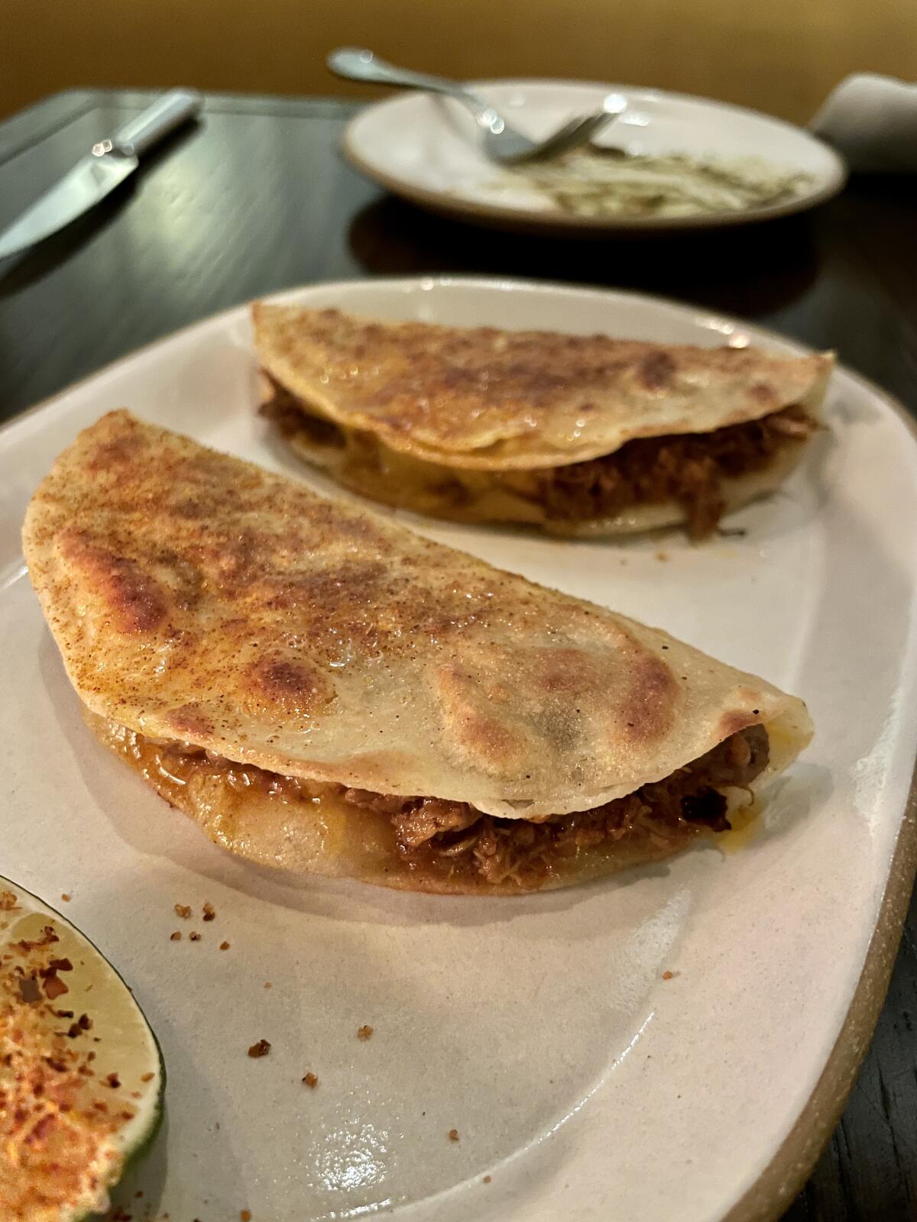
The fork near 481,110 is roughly 2.1 centimetres across.
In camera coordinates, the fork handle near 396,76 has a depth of 55.3 centimetres.
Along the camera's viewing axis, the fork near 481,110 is 53.6 centimetres out.
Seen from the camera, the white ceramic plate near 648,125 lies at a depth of 54.5 centimetres.
